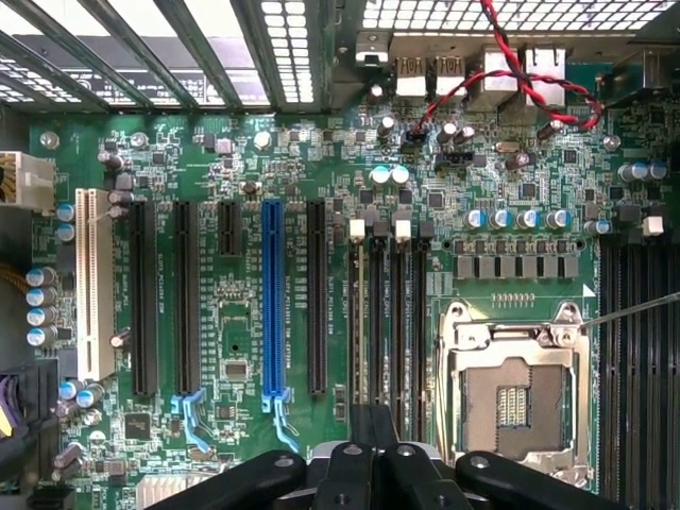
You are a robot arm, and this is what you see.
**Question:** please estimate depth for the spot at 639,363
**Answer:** 21cm, roughly.

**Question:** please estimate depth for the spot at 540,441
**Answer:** 20cm, roughly.

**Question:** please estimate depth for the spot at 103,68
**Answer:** 16cm, roughly.

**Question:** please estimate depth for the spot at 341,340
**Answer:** 20cm, roughly.

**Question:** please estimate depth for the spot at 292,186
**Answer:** 20cm, roughly.

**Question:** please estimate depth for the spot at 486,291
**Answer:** 21cm, roughly.

